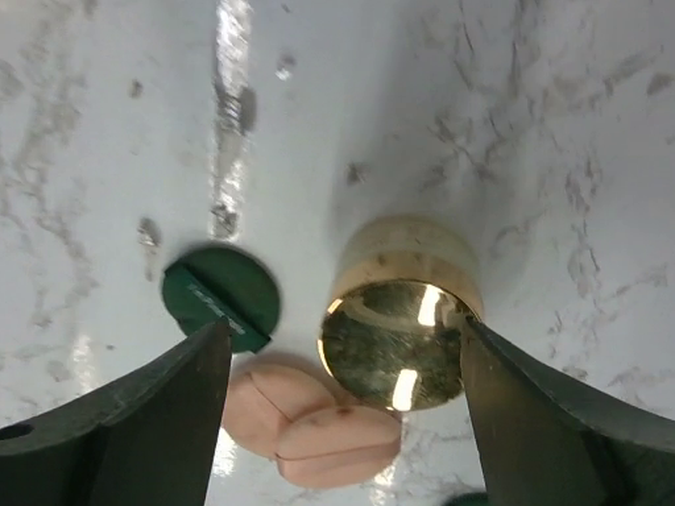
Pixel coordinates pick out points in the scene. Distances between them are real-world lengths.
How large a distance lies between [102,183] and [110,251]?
0.031 metres

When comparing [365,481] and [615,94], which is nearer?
[615,94]

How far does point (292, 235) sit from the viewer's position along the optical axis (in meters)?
0.206

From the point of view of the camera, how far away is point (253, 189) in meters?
0.199

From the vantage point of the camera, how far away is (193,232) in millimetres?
212

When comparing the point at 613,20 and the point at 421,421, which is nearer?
the point at 613,20

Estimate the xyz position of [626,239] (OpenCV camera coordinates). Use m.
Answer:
(0.107, -0.005, 0.187)

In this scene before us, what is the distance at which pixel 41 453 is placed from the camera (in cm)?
6.1

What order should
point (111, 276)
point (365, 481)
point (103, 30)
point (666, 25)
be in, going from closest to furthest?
point (666, 25)
point (103, 30)
point (111, 276)
point (365, 481)

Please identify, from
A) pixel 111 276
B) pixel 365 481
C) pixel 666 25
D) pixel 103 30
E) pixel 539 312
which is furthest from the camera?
pixel 365 481

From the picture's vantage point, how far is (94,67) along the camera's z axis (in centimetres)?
18.6

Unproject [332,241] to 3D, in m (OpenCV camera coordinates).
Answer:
(-0.002, -0.004, 0.205)

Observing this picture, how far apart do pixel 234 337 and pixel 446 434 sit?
0.112m

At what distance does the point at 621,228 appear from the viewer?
0.607 feet

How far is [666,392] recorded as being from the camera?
0.216 m

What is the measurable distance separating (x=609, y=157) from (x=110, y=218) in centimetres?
19.2

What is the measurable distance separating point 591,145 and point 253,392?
16.9 centimetres

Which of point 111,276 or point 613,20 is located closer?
point 613,20

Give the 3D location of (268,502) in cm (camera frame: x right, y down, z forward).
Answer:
(-3.9, 14.1, 28.9)

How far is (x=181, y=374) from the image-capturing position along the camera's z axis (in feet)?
0.351

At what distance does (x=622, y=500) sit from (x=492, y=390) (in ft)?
0.183

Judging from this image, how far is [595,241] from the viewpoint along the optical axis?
0.189 meters
